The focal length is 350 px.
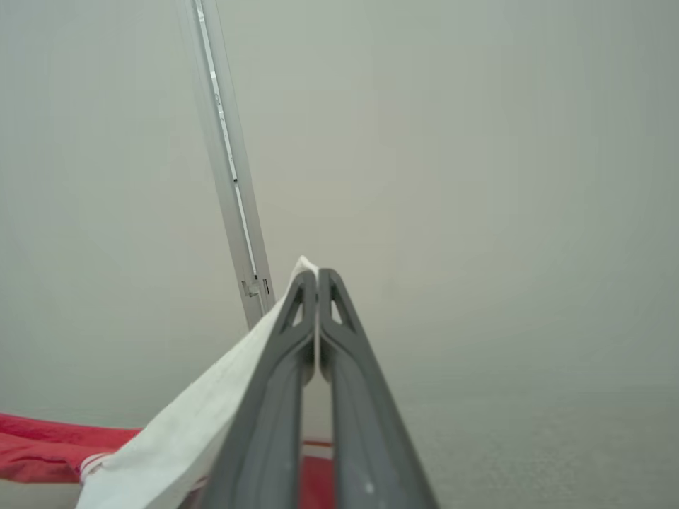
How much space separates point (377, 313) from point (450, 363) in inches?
7.36

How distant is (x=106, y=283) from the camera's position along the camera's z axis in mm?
789

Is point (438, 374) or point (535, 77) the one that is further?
point (438, 374)

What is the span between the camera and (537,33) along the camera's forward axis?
614 millimetres

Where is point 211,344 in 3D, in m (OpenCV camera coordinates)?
(-0.303, 0.214, 0.799)

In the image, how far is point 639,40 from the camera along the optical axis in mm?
605

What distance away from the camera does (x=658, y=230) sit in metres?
0.67

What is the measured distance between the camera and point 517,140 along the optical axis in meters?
0.65

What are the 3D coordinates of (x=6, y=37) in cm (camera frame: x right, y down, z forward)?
(-74.1, -48.9, 67.5)

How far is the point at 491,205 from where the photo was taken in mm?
684

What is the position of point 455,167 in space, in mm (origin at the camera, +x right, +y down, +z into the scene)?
(214, -162, 673)

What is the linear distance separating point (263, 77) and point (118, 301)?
61.7cm

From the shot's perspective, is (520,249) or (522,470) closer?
(522,470)

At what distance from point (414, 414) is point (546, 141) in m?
0.53

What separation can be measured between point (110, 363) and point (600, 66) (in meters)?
1.21

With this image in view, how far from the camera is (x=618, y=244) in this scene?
2.239 feet

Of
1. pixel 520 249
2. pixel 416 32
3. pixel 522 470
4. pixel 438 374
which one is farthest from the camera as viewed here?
pixel 438 374

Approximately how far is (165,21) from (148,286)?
1.860 ft

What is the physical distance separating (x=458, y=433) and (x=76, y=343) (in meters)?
0.93

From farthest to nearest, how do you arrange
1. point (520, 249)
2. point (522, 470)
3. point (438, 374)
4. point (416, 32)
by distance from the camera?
point (438, 374), point (520, 249), point (416, 32), point (522, 470)

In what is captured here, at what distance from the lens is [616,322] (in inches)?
28.13

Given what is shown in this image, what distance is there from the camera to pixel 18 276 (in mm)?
806

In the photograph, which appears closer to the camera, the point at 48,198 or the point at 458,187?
the point at 458,187
